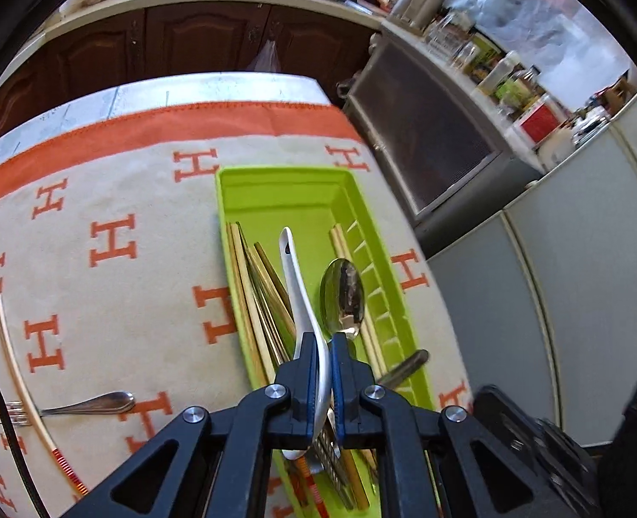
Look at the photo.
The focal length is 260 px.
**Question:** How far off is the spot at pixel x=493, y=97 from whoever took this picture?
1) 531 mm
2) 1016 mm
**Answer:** 1

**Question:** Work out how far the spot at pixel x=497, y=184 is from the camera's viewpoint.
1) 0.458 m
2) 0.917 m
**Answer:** 1

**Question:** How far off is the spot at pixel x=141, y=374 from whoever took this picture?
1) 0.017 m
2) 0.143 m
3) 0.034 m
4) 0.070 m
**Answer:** 2

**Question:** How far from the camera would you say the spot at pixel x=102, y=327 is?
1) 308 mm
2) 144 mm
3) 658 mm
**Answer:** 2

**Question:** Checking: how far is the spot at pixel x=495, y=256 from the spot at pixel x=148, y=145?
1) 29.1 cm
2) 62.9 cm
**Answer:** 2

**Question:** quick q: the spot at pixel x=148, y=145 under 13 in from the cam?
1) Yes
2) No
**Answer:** 1

